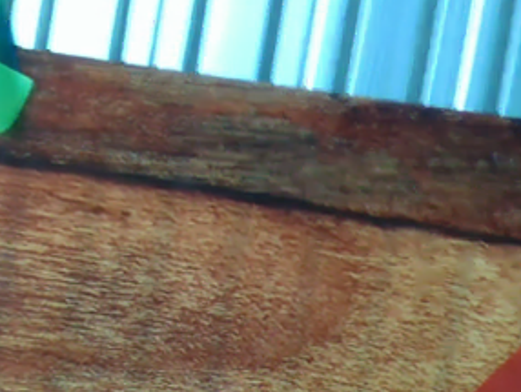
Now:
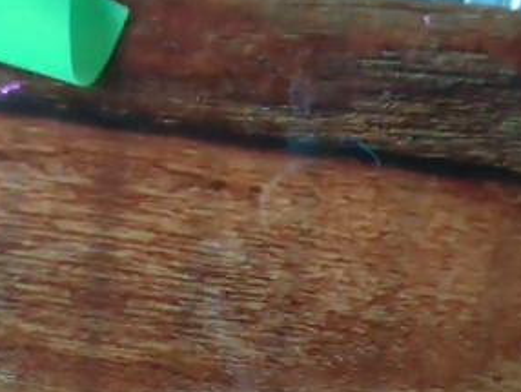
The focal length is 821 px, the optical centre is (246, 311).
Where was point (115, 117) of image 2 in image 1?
[20, 158]
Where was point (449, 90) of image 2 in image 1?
[264, 144]
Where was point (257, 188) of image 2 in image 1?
[127, 212]
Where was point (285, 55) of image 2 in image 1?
[147, 116]
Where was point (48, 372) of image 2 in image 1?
out of view
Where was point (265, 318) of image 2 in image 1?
[132, 313]
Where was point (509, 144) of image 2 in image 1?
[308, 183]
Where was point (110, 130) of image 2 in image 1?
[15, 168]
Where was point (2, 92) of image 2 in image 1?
out of view
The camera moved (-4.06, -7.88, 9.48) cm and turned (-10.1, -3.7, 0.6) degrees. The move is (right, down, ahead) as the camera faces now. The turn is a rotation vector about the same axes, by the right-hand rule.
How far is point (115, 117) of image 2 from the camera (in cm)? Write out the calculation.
Match in image 1: (20, 158)
Lens distortion: small
Without the rotation = (20, 158) rotated by (10.1, 3.7, -0.6) degrees = (64, 8)
Disparity in y = 8 - 117 = -109 px
Pixels from centre = 8 - 311 = -303 px
Depth = (focal length * move down - pixels from centre * move ahead) / disparity = (821 * (-7.88) - (-303) * 9.48) / (-109) = (-6469.48 - (-2872.44)) / (-109) = -3597.04 / (-109) = 33.0 cm
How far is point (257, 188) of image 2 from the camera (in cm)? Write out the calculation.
Match in image 1: (127, 212)
Lens distortion: small
Without the rotation = (127, 212) rotated by (10.1, 3.7, -0.6) degrees = (176, 63)
Disparity in y = 63 - 188 = -125 px
Pixels from centre = 63 - 311 = -248 px
Depth = (focal length * move down - pixels from centre * move ahead) / disparity = (821 * (-7.88) - (-248) * 9.48) / (-125) = (-6469.48 - (-2351.04)) / (-125) = -4118.44 / (-125) = 32.9 cm
